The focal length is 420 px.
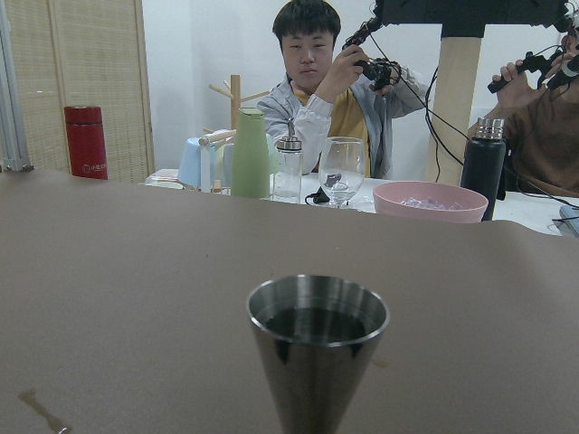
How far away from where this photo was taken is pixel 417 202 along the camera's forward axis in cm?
79.4

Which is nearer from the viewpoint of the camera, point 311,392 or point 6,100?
point 311,392

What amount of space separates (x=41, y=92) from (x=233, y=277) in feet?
4.633

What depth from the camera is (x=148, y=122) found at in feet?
6.534

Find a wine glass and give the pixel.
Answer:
(343, 166)

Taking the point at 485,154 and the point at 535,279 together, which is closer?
the point at 535,279

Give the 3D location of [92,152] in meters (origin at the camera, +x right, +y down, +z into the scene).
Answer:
(-0.370, -0.126, 0.788)

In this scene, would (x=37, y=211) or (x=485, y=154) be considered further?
(x=485, y=154)

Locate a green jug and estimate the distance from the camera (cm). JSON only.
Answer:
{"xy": [250, 154], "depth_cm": 71.1}

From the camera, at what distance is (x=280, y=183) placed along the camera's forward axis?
0.889m

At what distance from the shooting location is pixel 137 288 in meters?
0.382

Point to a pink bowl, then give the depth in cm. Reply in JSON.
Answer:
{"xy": [431, 199], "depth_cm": 83.1}

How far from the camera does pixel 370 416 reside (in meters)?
0.247

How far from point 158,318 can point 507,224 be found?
467 mm

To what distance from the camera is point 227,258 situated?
45.3 cm

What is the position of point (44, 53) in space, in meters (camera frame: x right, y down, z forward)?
(-0.847, -0.573, 1.446)

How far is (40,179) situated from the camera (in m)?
0.734

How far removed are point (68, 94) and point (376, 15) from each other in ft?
3.769

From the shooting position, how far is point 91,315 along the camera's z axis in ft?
1.114

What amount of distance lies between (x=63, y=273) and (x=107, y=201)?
9.71 inches
